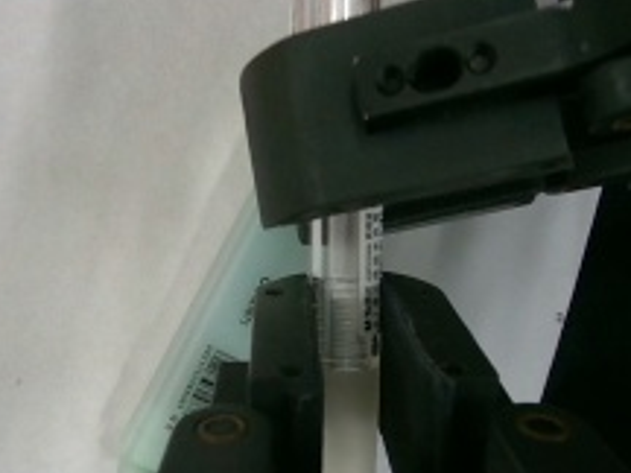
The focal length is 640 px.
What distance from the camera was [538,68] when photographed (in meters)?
0.07

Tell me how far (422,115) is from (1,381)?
0.426ft

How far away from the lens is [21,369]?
15.1 centimetres

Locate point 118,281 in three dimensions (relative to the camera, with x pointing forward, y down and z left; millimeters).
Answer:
(156, 11, 49)

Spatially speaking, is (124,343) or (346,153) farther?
(124,343)

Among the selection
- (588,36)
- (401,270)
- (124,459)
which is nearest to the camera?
(588,36)

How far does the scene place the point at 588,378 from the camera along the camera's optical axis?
19.1 cm

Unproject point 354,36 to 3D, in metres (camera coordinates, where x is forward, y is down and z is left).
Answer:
(0.070, -0.021, -0.004)

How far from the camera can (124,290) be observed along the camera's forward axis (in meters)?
0.16

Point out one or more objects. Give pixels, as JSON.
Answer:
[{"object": "clear pen", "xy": [346, 372]}]

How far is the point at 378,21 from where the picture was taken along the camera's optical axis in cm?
7.0

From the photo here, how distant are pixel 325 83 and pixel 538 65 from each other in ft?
0.07

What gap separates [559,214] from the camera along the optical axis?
18.6cm

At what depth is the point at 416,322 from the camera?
80 millimetres

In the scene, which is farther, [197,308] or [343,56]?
[197,308]

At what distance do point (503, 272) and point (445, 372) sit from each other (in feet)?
0.39

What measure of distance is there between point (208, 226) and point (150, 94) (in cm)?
3.5

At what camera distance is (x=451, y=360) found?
0.239ft
